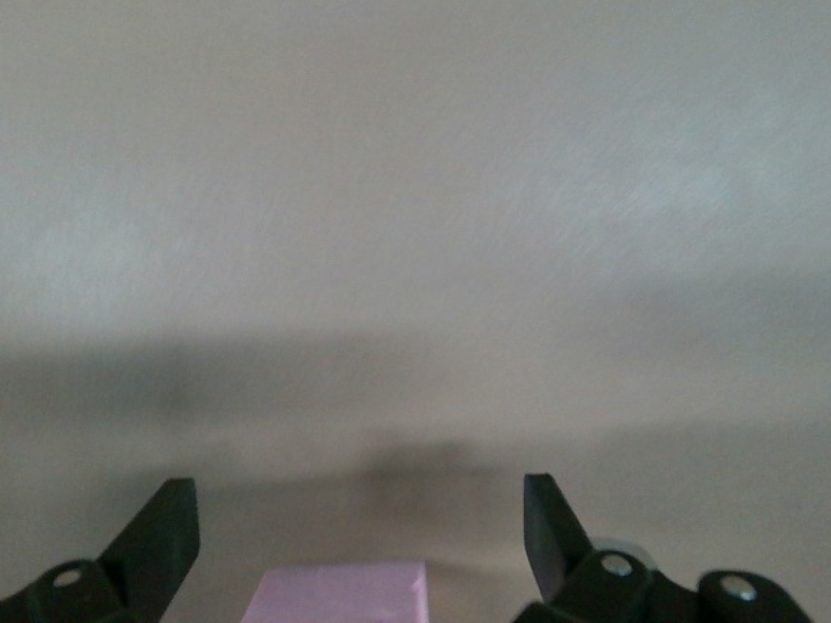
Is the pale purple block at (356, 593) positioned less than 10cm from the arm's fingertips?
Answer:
yes
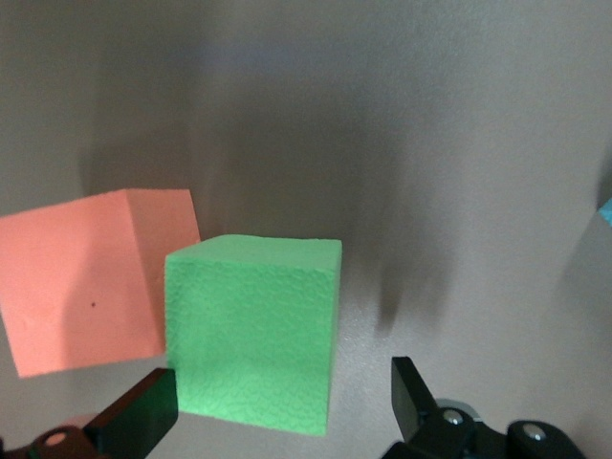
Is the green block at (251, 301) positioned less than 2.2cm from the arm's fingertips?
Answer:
no
